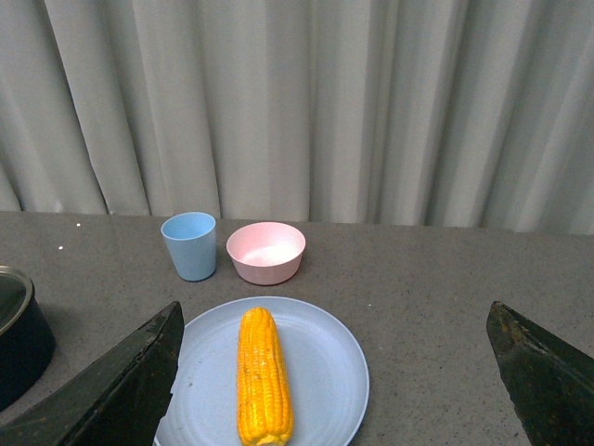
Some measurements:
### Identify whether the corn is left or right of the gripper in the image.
left

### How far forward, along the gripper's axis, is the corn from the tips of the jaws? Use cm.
15.8cm

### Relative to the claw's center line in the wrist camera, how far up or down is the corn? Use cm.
down 23.1cm

